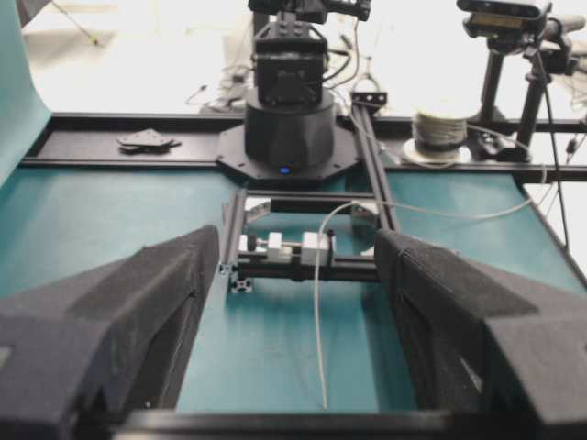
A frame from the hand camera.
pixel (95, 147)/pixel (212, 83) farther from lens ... pixel (212, 83)
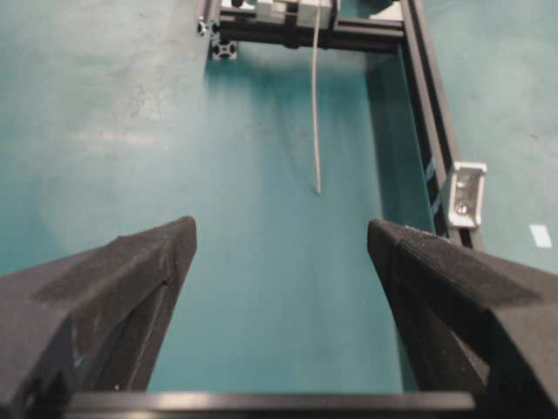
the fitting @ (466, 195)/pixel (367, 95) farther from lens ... pixel (367, 95)
